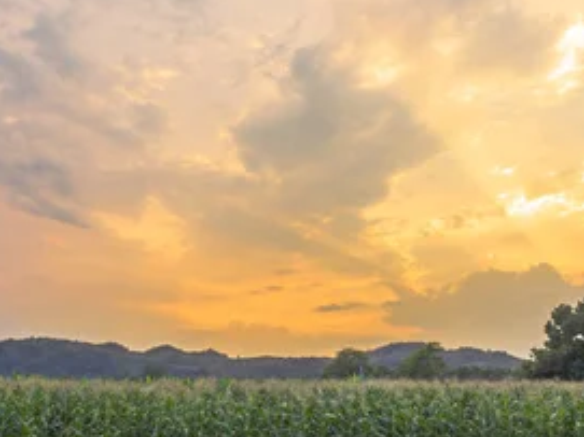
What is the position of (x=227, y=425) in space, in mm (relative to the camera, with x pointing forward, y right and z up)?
(18237, -1322, -4196)

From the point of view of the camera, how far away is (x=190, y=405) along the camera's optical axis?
19.0 metres

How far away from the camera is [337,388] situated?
22512 millimetres

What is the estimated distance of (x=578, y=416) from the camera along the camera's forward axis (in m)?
20.5

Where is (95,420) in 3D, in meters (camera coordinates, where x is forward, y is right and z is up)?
(18.53, -4.08, -4.21)

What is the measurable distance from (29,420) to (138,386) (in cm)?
377

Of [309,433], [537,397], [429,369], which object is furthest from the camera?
[429,369]

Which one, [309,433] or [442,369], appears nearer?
[309,433]

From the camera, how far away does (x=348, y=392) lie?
21.6 meters

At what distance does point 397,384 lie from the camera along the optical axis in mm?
23899

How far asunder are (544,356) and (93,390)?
3657cm

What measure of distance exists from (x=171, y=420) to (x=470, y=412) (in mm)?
6553

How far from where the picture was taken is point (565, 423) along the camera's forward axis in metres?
20.4

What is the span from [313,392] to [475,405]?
12.4 ft

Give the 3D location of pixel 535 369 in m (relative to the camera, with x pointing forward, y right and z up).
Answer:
(52.27, 13.87, -8.62)

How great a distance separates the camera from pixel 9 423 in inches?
701

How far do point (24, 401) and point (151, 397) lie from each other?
8.94 feet

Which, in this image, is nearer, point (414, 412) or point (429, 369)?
point (414, 412)

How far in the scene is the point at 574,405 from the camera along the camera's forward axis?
21103 mm

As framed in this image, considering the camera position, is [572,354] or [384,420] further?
[572,354]

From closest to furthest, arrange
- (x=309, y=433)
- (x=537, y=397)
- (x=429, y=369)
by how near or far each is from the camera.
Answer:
(x=309, y=433)
(x=537, y=397)
(x=429, y=369)

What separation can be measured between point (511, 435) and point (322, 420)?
420 centimetres

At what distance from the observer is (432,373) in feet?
148
